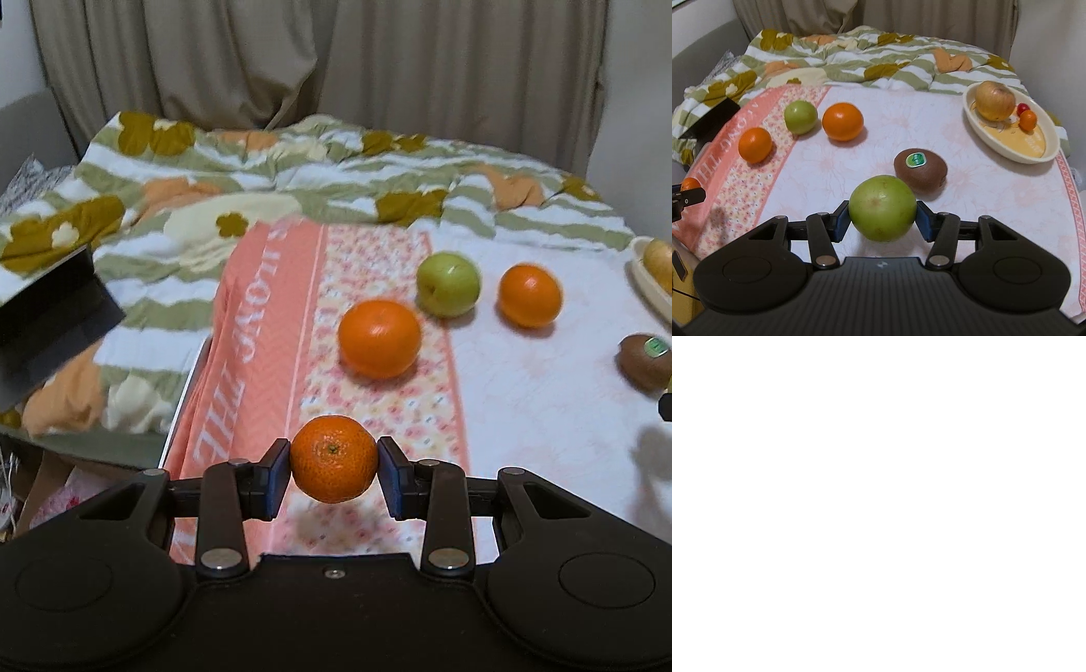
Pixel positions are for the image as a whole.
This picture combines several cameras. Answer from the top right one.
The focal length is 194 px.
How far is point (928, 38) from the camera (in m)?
1.021
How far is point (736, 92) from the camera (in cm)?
74.6
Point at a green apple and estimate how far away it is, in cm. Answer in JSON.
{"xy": [882, 208], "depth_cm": 11.4}
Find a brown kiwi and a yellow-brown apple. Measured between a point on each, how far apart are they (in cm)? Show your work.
Brown kiwi: pixel (920, 170), depth: about 20.1 cm
Yellow-brown apple: pixel (995, 101), depth: about 25.0 cm
Offset across the image: about 16.7 cm
Depth offset = 25.0 - 20.1 = 4.9 cm
Distance = sqrt(offset across the image^2 + depth offset^2) = sqrt(16.7^2 + 4.9^2) = 17.4 cm
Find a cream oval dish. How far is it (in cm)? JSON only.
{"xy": [1044, 152], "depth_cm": 24.3}
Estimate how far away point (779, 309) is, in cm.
3.3
